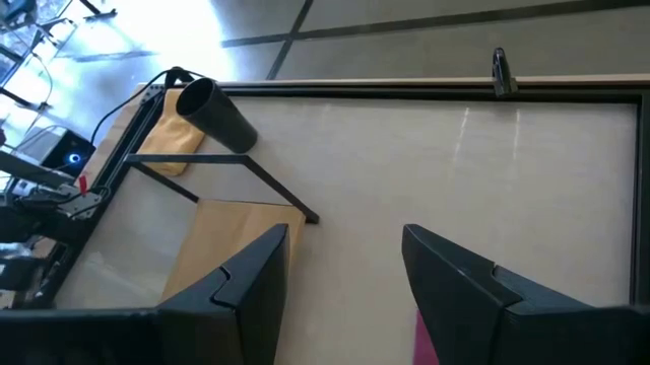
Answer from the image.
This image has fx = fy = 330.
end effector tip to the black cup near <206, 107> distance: 445 millimetres
